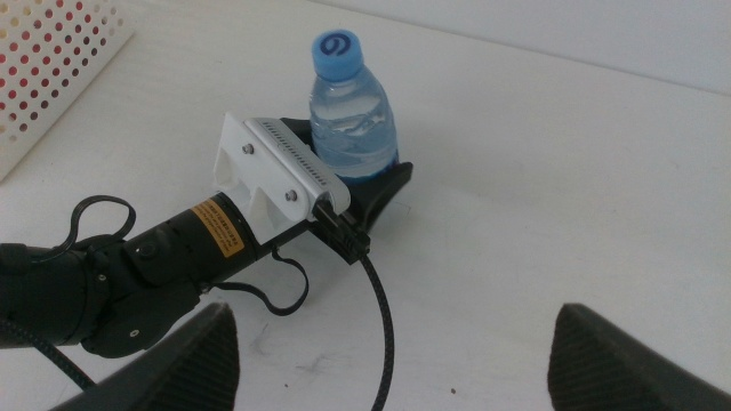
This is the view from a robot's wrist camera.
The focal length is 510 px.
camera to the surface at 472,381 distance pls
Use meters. 0.369 m, roughly.
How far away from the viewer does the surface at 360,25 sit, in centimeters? About 57.2 cm.
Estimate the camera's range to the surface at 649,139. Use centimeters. The camera is 46.2 cm from the surface at 649,139.
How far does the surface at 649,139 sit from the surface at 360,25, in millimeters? Straight line: 313 mm.
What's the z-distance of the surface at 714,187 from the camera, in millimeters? About 432 mm.
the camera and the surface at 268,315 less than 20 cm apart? No
